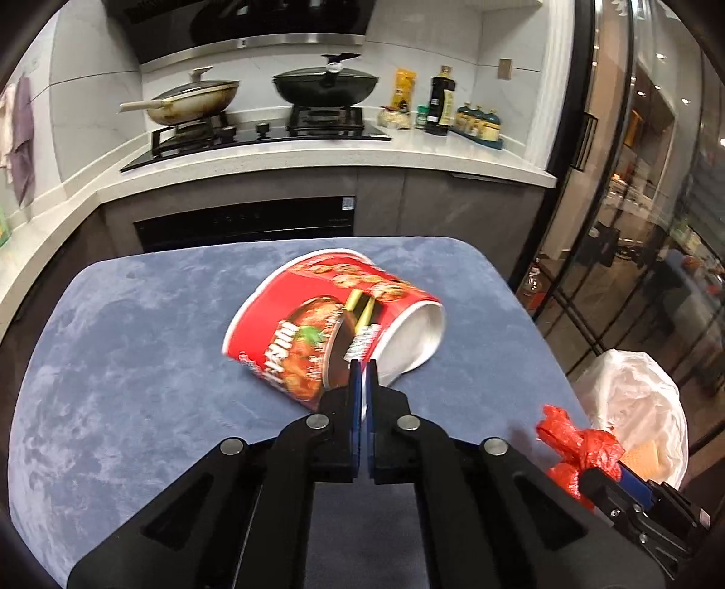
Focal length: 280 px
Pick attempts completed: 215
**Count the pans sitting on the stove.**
There are two pans on the stove.

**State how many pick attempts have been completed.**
215 pick attempts have been completed.

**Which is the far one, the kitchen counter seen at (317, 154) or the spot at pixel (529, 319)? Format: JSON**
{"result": "kitchen counter seen at (317, 154)"}

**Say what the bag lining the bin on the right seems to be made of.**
Thin white plastic

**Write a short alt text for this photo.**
A robot gripper reaches toward a red noodle cup lying on its side on a blue table in a kitchen.

